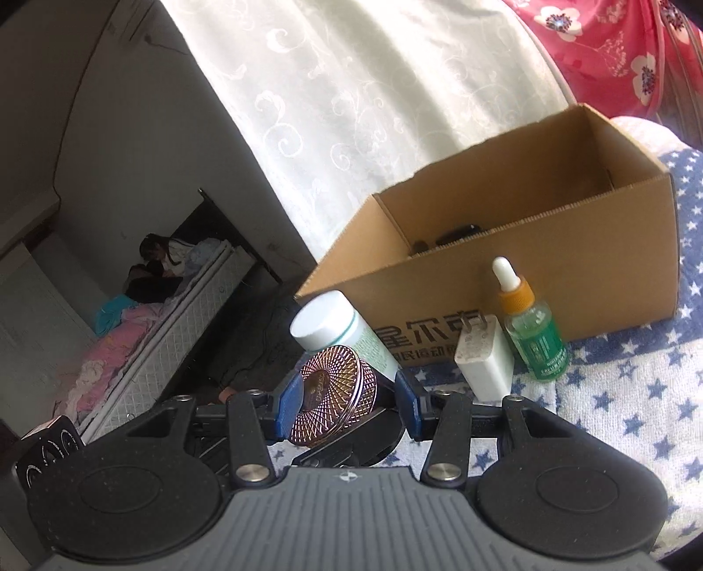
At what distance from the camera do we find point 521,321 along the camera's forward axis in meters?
0.178

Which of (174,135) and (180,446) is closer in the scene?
(180,446)

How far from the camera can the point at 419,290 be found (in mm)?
227

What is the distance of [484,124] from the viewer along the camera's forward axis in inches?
35.94

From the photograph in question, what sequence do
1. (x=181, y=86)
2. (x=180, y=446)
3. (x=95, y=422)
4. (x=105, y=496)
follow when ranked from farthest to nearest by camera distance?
(x=181, y=86), (x=95, y=422), (x=180, y=446), (x=105, y=496)

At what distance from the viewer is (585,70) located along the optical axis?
2.579 ft

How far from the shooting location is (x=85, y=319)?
3.009m

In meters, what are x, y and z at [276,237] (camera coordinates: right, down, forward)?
(-0.511, -0.436, 2.239)

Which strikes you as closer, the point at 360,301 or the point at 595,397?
the point at 595,397

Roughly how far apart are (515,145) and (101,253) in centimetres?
391.8

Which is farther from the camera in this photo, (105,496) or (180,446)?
(180,446)

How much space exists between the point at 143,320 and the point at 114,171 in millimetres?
1456

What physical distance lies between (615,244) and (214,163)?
2.300m

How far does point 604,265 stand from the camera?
0.152m

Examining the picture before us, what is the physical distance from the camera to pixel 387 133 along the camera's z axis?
0.696 m

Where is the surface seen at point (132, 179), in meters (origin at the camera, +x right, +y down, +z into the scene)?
(-1.824, -1.015, 2.196)

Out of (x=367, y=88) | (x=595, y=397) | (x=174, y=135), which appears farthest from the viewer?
(x=174, y=135)

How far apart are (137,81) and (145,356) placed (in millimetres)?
1974

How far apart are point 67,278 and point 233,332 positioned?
2.798m

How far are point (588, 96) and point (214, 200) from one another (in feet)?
7.638

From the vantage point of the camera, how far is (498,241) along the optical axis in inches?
6.88

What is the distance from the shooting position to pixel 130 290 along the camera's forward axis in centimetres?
214.6

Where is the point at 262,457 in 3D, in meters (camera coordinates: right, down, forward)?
(-0.018, 0.033, 0.062)
